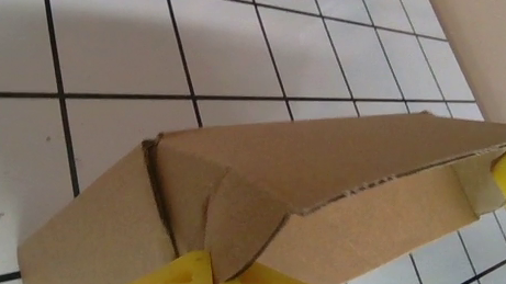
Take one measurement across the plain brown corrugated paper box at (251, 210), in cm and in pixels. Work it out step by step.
Real size ≈ 21.4 cm
Edge pixels: (22, 243), (489, 176)
Size in the image = √((489 - 22)² + (243 - 176)²) = 472 px
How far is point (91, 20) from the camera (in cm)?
30.4
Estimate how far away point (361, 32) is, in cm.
51.0
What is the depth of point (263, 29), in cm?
40.9
